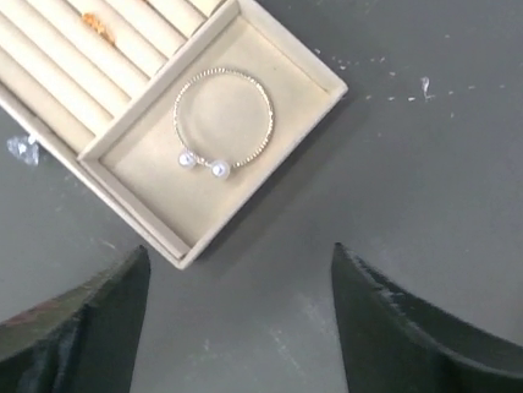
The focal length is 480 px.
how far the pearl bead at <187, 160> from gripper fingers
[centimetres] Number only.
14
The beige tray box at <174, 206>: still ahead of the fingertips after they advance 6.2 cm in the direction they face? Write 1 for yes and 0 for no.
1
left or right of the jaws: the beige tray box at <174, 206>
left
